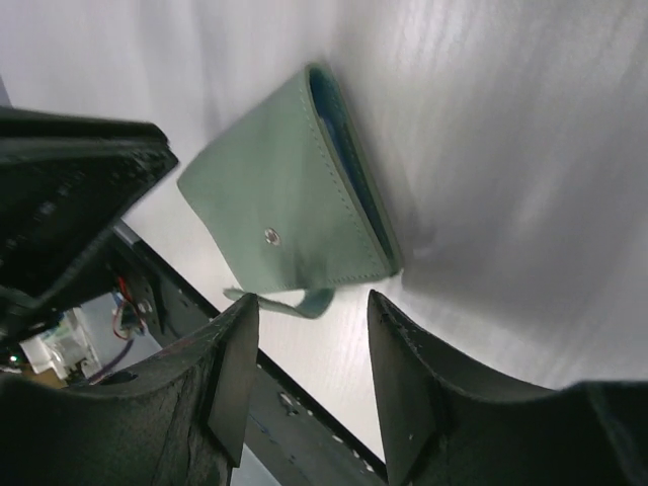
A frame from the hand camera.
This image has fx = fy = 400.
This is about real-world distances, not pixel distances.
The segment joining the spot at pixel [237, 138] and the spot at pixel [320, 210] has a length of 49 mm.
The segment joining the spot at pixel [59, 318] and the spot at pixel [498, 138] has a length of 403 mm.
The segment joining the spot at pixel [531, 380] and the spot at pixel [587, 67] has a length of 91 mm.
